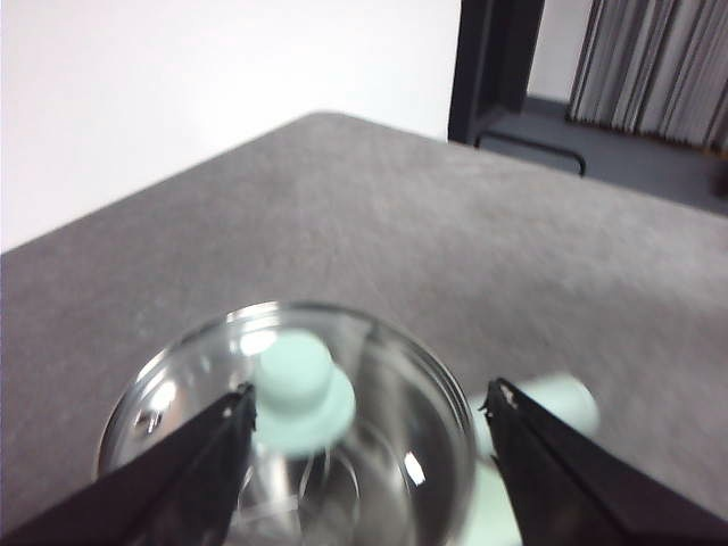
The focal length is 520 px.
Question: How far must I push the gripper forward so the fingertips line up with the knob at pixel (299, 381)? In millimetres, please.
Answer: 71 millimetres

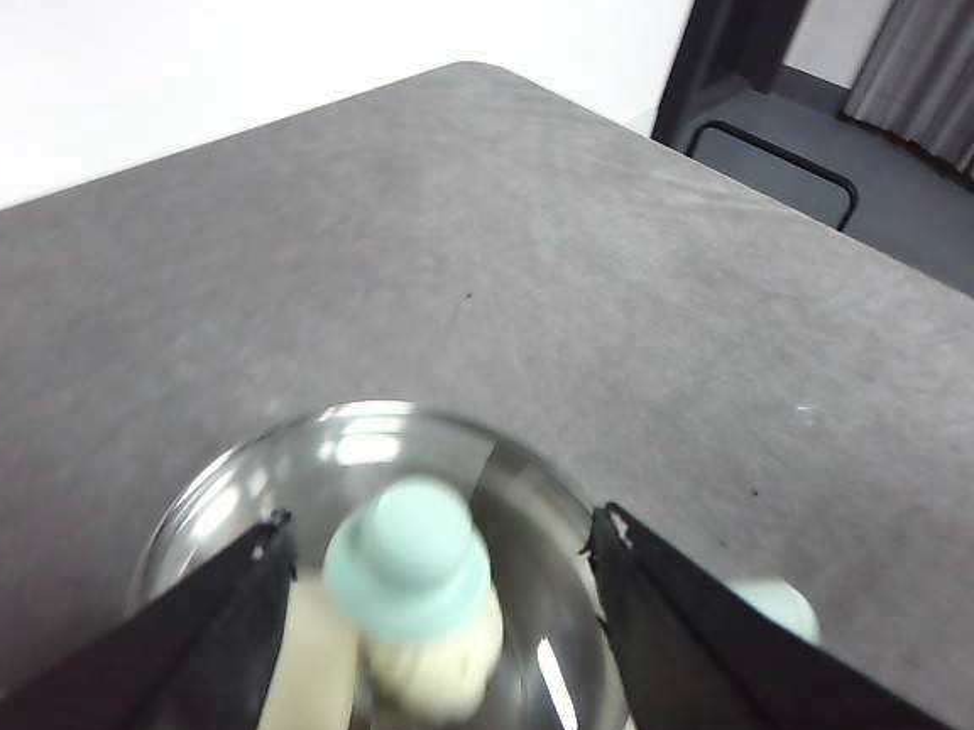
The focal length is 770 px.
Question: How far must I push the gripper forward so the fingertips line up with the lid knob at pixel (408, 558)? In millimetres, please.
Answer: 71 millimetres

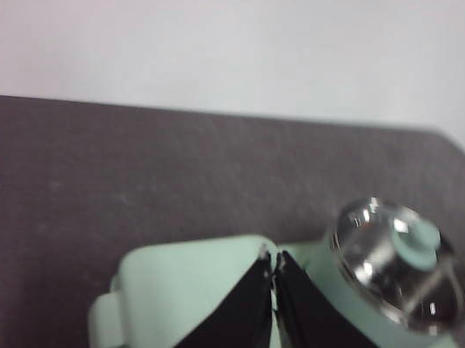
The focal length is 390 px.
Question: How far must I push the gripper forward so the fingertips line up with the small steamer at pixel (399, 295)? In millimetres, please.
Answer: 276 millimetres

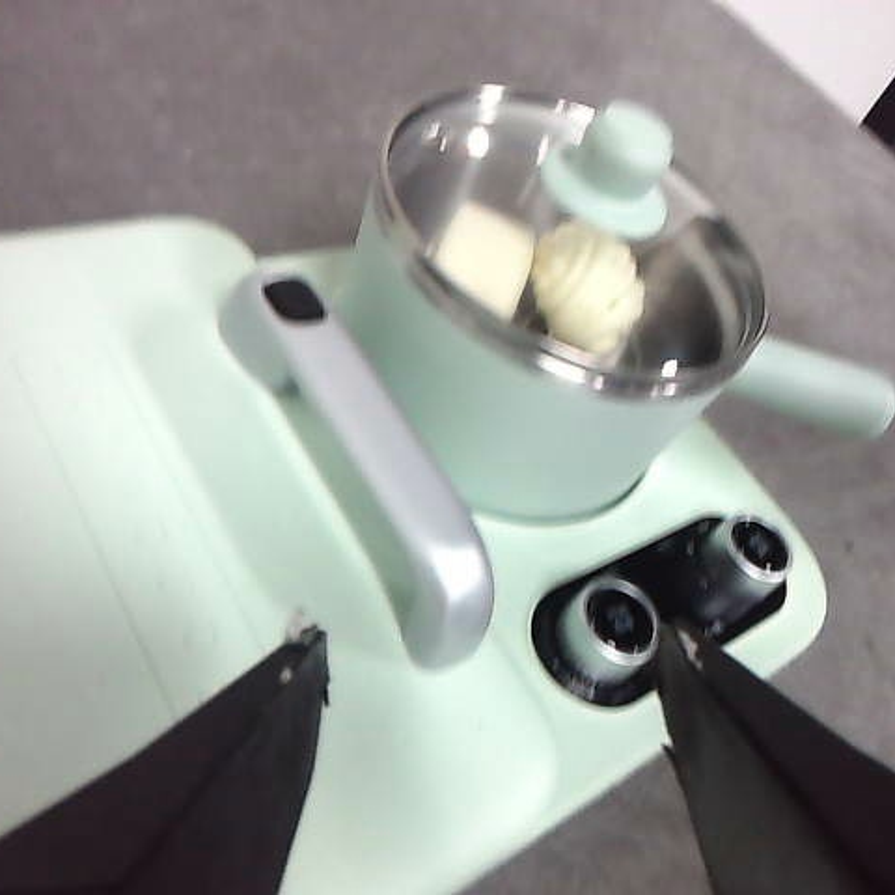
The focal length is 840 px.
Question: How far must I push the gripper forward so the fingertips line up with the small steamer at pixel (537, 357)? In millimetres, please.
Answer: 153 millimetres

